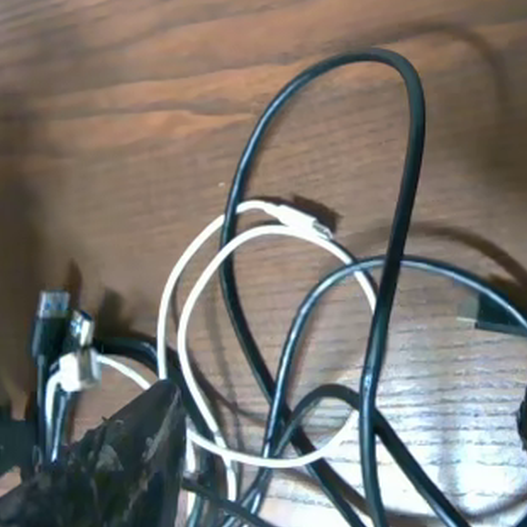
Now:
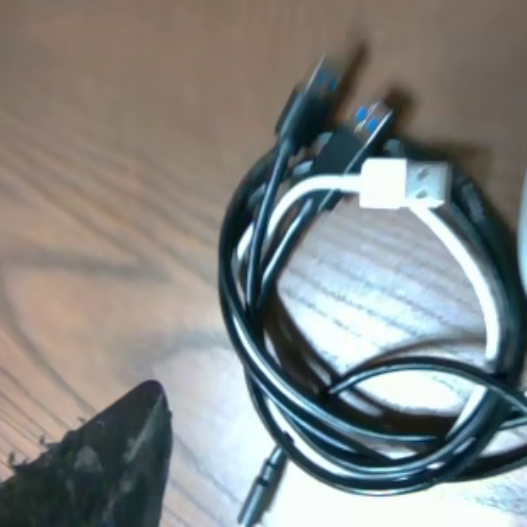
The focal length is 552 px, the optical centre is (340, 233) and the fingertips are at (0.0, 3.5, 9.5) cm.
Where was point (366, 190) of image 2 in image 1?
[64, 381]
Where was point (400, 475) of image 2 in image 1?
out of view
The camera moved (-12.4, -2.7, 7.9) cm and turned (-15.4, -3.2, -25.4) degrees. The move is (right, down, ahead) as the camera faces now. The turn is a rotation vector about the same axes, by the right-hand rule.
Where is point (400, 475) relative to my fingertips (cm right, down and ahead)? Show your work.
In image 1: out of view, so can't triangulate
Depth by eye ≈ 17.6 cm
Right of the camera = (x − centre x) × depth ÷ focal length = (400 − 340) × 17.6 ÷ 552 = 1.9 cm
Down from the camera = (y − centre y) × depth ÷ focal length = (475 − 233) × 17.6 ÷ 552 = 7.7 cm
Offset = (right, down, depth) − fingertips = (1.9, 7.7, 17.6) − (0.0, 3.5, 9.5) = (1.9, 4.2, 8.1) cm
Between the fingers? no
